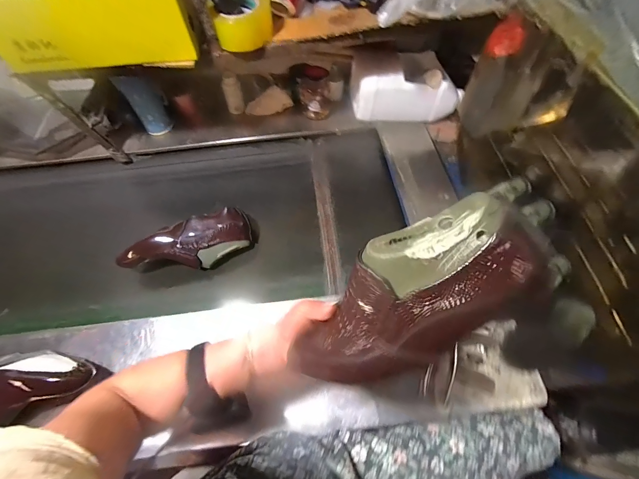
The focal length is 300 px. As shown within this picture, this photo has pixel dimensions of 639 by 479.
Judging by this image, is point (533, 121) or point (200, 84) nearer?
point (533, 121)

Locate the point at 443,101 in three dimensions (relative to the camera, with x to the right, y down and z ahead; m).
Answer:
(0.328, -0.364, 0.789)

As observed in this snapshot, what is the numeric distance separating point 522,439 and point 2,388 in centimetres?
76.3

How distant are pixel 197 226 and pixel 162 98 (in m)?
0.44

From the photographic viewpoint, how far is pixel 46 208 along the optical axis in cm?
108.1

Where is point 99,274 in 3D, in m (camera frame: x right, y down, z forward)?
(-0.993, 0.160, 1.347)

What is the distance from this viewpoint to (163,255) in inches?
24.10

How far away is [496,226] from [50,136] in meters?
1.15

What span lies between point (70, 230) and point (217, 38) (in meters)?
1.10

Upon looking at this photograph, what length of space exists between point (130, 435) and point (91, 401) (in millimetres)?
55

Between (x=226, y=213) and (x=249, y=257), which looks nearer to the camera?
(x=226, y=213)

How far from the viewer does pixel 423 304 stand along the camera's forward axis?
9.52 inches

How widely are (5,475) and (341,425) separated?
42.6cm

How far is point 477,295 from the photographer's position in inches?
8.93

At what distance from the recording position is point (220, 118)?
0.89m

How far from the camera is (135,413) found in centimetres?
32.2

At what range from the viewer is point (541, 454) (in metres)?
0.43

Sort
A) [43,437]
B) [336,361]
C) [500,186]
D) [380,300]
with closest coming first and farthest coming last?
[43,437], [380,300], [336,361], [500,186]

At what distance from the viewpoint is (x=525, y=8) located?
543mm

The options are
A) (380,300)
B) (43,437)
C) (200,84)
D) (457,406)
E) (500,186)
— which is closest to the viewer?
(43,437)

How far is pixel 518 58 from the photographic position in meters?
0.61

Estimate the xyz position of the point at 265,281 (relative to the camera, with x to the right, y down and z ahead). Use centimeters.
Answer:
(-13.0, 10.2, 72.2)

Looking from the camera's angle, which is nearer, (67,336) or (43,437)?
(43,437)
